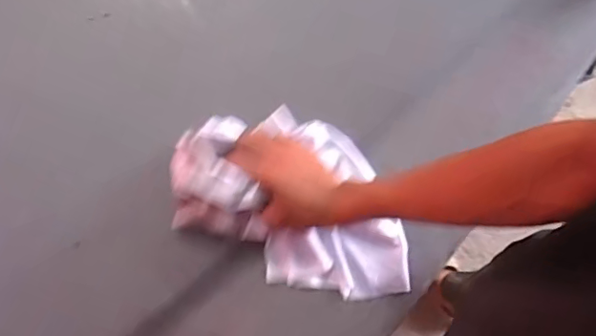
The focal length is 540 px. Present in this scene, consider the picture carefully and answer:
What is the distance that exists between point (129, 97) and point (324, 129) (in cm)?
26.6

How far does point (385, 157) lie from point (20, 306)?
0.500 meters

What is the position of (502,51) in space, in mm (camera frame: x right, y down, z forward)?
(269, -154, 705)

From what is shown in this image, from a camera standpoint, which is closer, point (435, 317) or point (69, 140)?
point (69, 140)

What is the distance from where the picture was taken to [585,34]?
719 mm

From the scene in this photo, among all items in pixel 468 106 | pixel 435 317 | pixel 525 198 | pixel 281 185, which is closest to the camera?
pixel 525 198

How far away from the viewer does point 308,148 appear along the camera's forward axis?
653 millimetres

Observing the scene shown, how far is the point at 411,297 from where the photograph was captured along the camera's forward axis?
650 millimetres

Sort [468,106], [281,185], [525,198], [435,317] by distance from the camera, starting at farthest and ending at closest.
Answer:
1. [435,317]
2. [468,106]
3. [281,185]
4. [525,198]

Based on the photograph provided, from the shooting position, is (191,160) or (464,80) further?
(464,80)

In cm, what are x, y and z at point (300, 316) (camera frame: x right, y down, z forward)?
(0.3, 18.0, 65.1)

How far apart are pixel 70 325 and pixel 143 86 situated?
31.3 cm

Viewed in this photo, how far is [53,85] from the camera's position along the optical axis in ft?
2.285

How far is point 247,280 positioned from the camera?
656 mm

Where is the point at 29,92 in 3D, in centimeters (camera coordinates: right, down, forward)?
(-34.7, -9.8, 69.4)

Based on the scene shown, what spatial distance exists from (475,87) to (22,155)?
1.922ft

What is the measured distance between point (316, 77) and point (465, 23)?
0.210 m

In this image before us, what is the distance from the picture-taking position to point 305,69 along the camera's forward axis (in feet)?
2.326

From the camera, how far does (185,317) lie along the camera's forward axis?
65.4 centimetres

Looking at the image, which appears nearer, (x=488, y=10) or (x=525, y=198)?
(x=525, y=198)

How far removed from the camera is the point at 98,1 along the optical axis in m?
0.688

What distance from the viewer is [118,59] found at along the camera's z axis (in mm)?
704

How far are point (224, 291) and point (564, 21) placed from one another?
0.571 metres
